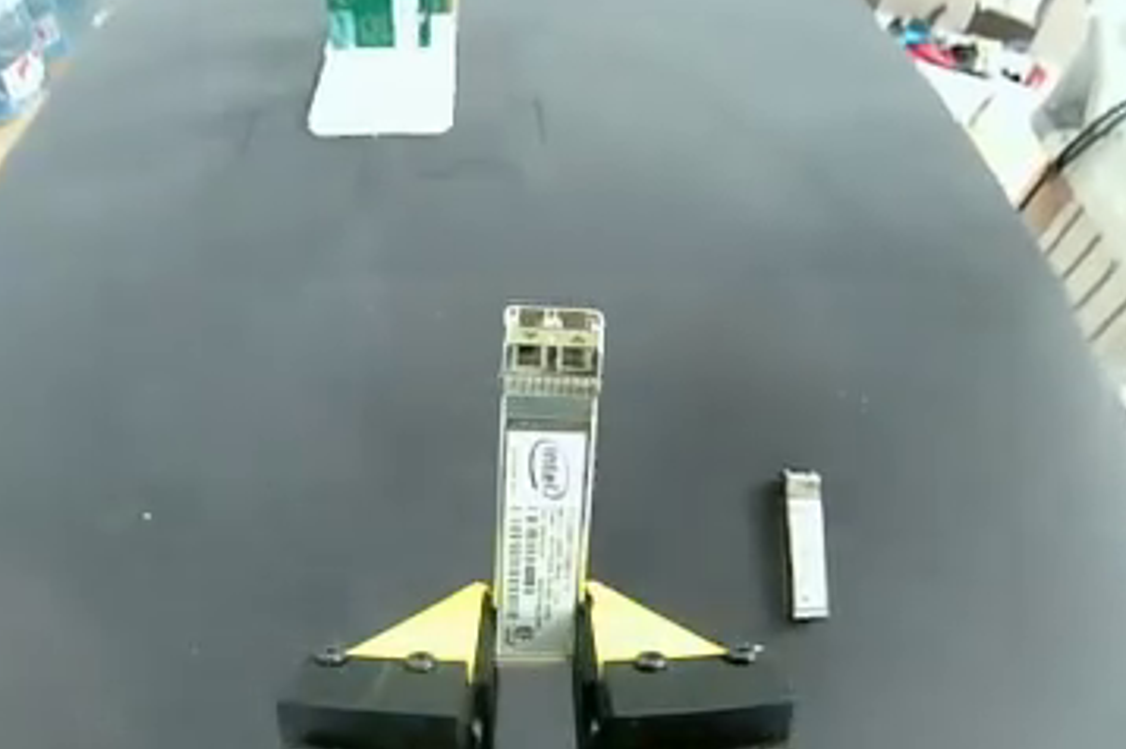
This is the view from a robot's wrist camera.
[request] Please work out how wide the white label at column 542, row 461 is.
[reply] 12 mm
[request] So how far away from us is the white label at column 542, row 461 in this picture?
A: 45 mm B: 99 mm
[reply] B
